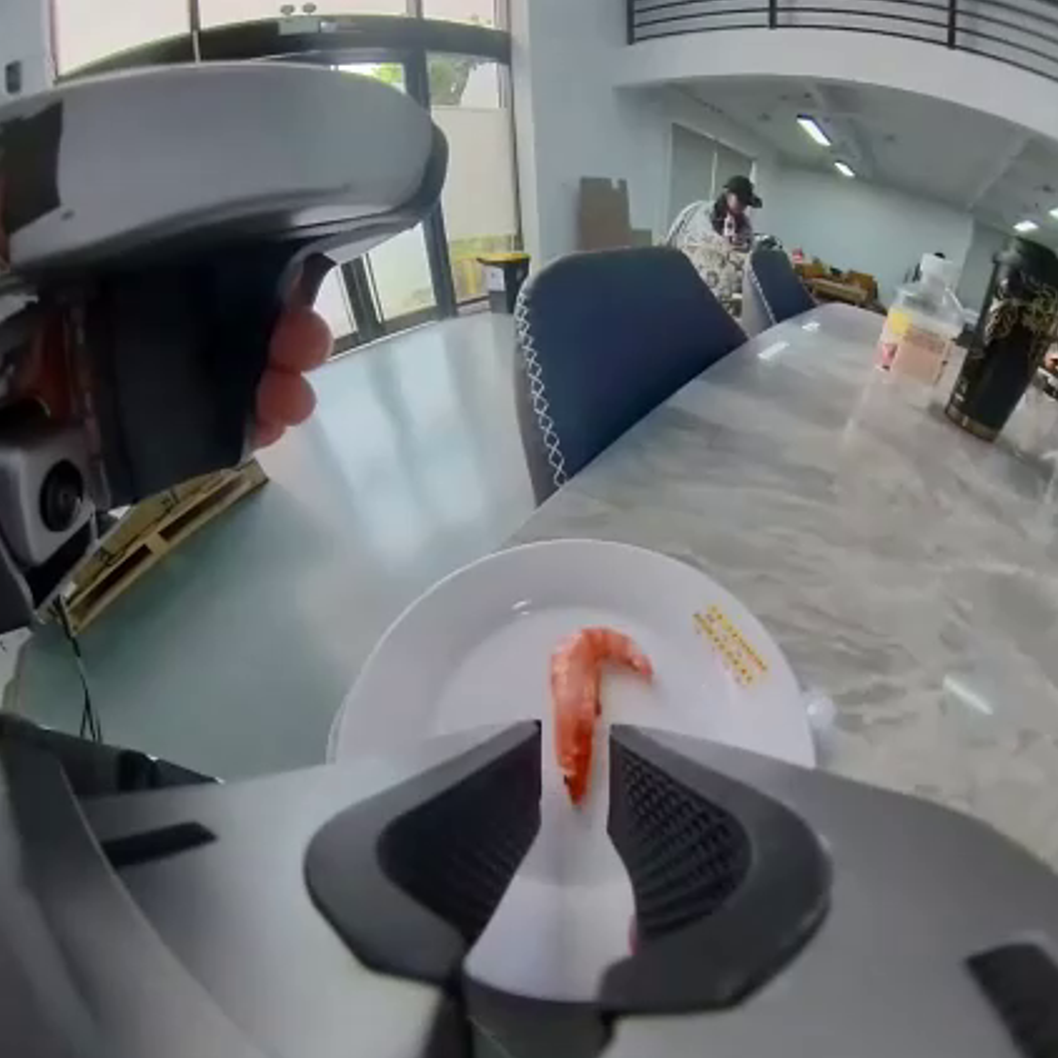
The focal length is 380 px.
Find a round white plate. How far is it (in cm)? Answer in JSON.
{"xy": [437, 698], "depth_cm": 12.9}
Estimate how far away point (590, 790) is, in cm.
12.0
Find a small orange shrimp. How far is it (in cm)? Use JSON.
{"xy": [582, 688], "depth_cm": 12.2}
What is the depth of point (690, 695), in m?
0.124
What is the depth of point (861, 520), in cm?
18.3
